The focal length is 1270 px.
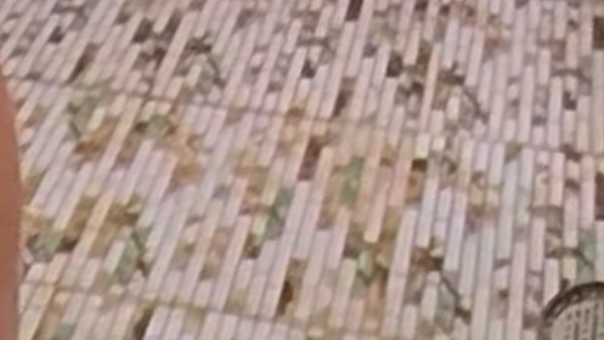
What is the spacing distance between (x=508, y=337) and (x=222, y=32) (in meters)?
0.591

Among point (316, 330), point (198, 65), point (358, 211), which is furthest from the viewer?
point (198, 65)

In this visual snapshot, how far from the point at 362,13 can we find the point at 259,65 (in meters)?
0.155

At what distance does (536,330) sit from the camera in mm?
1143

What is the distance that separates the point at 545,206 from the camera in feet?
4.285

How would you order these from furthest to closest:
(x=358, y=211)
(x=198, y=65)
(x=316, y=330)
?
(x=198, y=65) → (x=358, y=211) → (x=316, y=330)

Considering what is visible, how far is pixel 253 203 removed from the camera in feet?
4.143

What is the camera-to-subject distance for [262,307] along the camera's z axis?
115.0 centimetres

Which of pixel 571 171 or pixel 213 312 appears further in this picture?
pixel 571 171

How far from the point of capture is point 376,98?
1443 millimetres

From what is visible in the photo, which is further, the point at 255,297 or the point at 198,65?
the point at 198,65

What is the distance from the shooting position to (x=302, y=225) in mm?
1236

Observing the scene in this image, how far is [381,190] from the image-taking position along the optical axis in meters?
1.283

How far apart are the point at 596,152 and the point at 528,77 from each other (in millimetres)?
181

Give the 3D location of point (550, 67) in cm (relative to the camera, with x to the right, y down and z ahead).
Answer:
(29.7, -12.3, 152.0)

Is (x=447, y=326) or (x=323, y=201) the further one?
(x=323, y=201)

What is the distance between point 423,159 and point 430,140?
6.3 cm

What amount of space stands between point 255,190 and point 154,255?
13.7 centimetres

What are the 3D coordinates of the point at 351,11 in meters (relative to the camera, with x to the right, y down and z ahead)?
(0.061, -0.196, 1.569)

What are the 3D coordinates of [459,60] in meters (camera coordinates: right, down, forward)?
(0.186, -0.129, 1.497)

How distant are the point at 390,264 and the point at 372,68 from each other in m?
0.347

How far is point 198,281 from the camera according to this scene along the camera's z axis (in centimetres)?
117.9

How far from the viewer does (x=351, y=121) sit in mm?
1418
